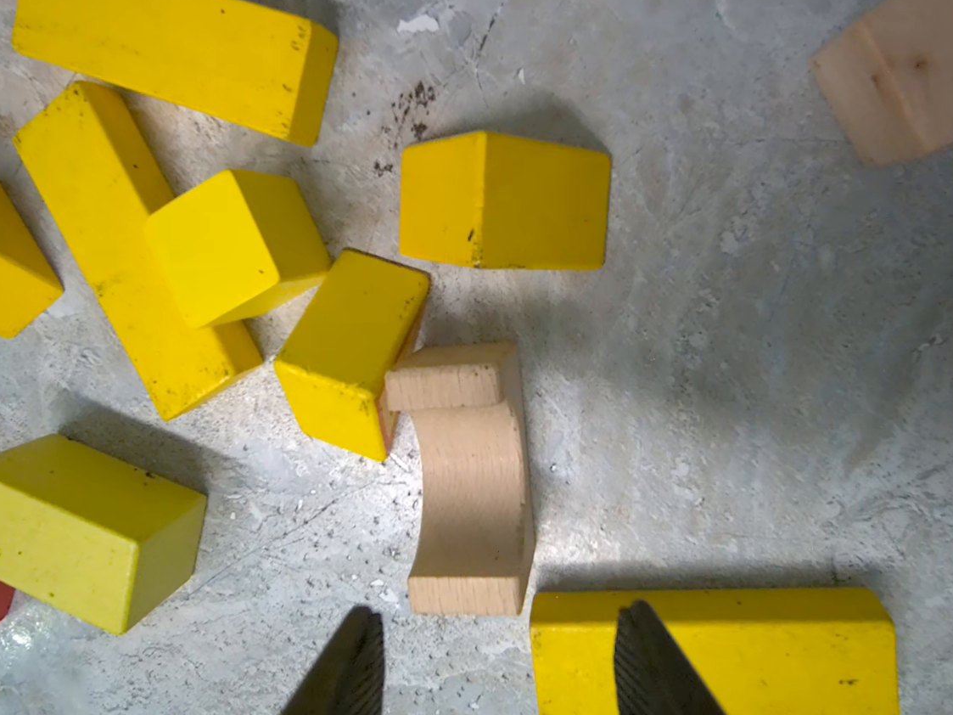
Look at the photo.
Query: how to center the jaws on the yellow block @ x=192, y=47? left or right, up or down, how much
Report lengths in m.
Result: Left 0.079 meters, up 0.078 meters
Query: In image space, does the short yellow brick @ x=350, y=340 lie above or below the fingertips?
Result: Above
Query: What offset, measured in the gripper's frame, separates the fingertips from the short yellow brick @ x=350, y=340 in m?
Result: Left 0.036 meters, up 0.014 meters, forward 0.069 meters
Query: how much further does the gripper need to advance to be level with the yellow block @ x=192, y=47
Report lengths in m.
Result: 0.103 meters
